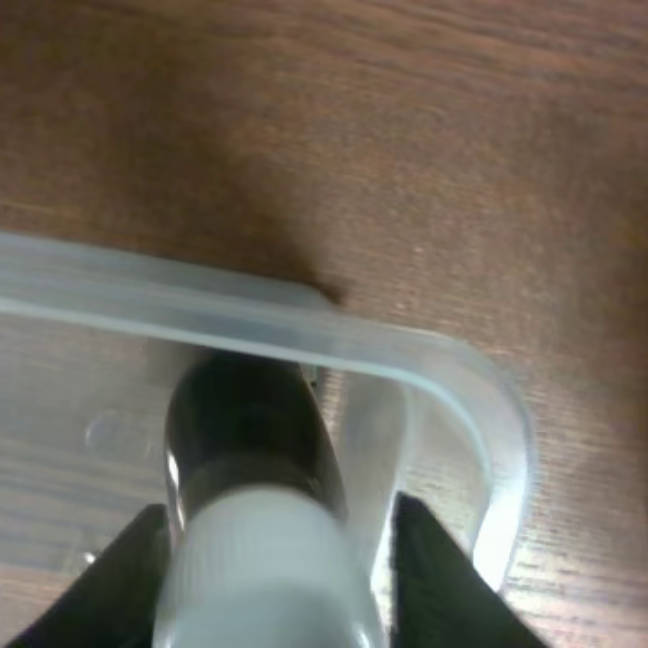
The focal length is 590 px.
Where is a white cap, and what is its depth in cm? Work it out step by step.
Position in the image: (269, 584)
Edge pixels: (170, 566), (359, 566)
Span in pixels = 359 - 170 = 189 px
Real span: about 2.4 cm
Distance from the camera = focal length * real span / span in pixels = 590 * 2.4 / 189 = 7.5 cm
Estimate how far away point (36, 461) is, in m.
0.190
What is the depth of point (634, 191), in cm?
17.4
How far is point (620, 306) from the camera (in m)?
0.183
